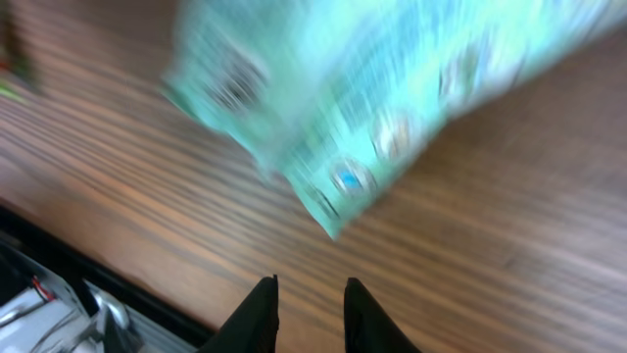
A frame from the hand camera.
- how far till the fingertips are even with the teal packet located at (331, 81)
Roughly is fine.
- About 3 cm along the axis.
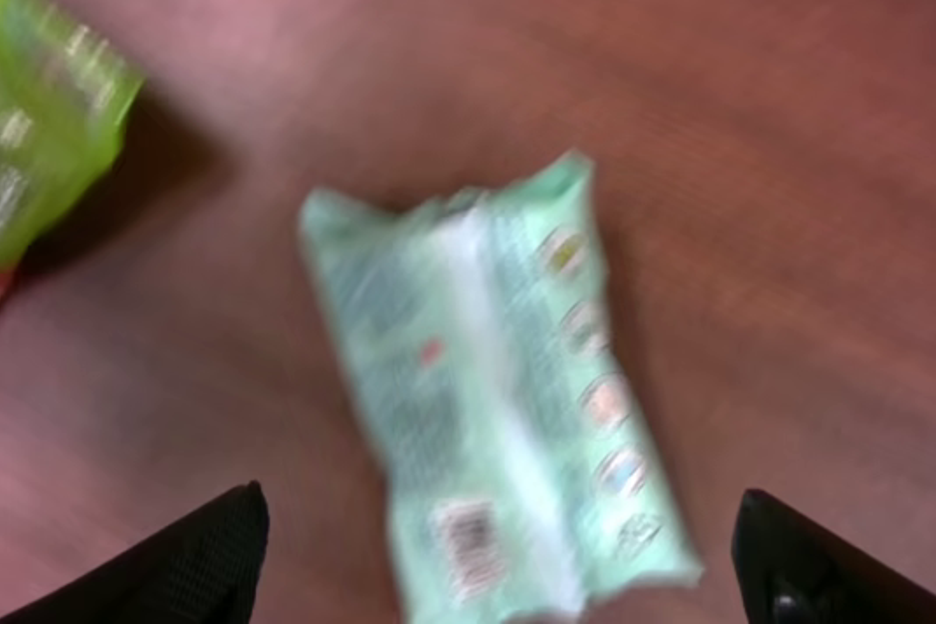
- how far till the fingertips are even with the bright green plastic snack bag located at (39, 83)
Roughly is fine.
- About 9 cm along the axis.
